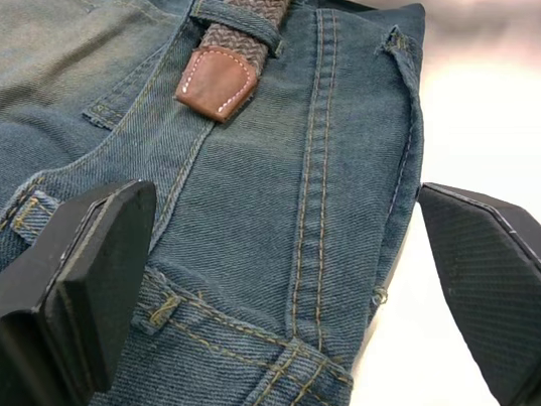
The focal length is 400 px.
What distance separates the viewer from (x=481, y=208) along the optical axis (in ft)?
0.256

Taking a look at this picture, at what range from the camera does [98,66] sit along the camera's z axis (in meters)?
0.214

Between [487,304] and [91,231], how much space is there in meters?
0.074

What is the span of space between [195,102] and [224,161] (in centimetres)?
3.4

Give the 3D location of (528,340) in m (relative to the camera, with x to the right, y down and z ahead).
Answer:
(0.042, 0.023, 0.067)

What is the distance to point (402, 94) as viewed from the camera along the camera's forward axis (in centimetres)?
20.3

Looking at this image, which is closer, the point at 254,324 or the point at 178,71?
the point at 254,324

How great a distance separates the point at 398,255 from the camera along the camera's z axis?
6.84 inches

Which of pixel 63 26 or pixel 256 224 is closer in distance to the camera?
pixel 256 224

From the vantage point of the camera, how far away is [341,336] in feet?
0.419

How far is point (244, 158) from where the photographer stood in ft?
0.593

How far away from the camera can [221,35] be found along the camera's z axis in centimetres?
20.9

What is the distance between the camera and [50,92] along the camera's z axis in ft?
0.649

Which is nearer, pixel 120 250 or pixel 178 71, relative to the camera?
pixel 120 250

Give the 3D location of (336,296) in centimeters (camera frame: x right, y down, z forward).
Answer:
(2.3, 3.2, 13.8)

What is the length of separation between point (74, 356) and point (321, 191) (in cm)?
12.4

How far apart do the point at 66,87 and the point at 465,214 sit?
0.657ft

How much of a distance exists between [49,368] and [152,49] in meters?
0.204

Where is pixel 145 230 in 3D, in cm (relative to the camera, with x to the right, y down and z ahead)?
(-2.8, 0.6, 8.9)

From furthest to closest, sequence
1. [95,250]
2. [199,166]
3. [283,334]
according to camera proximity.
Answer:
[199,166], [283,334], [95,250]

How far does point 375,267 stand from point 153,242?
0.270 feet

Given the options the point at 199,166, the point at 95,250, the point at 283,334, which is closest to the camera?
the point at 95,250

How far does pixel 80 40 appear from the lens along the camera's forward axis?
223mm
